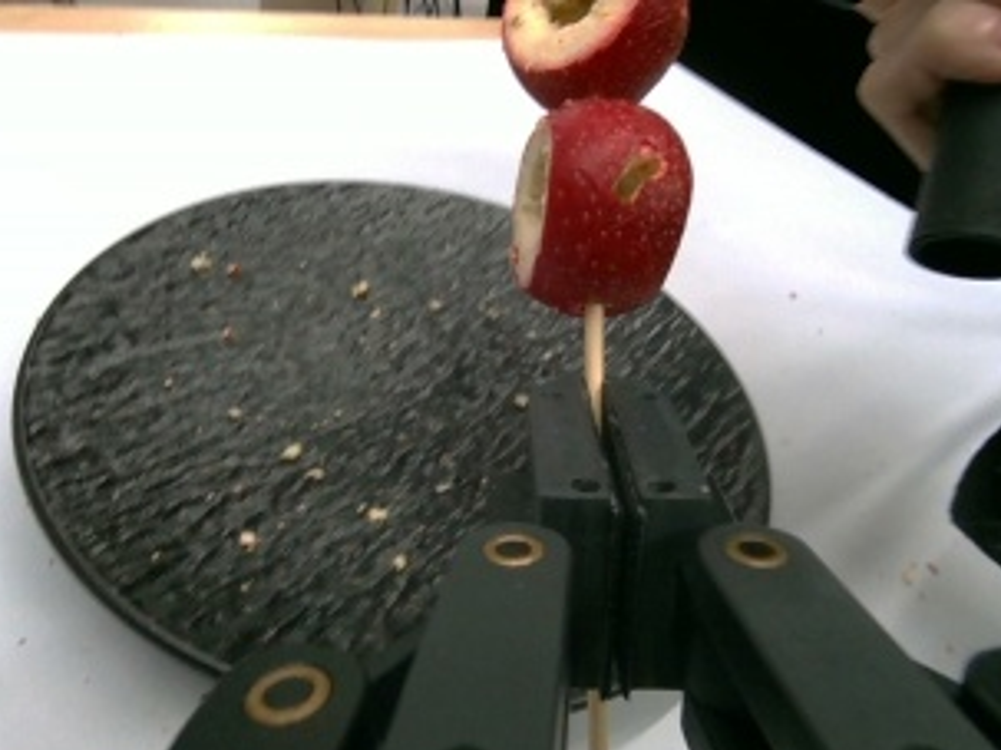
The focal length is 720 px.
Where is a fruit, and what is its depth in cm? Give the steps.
Position in the image: (602, 189)
Edge pixels: (587, 305), (616, 99)
Apparent size = √((616 − 587)² + (305 − 99)²) = 208 px
Actual size ≈ 2.4 cm
Distance = focal length × actual size / apparent size = 720 × 2.4 / 208 = 8.3 cm
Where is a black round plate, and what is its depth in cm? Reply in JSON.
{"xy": [305, 315], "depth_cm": 23.1}
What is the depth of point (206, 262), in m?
0.23
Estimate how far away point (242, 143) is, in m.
0.32
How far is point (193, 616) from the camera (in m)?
0.14
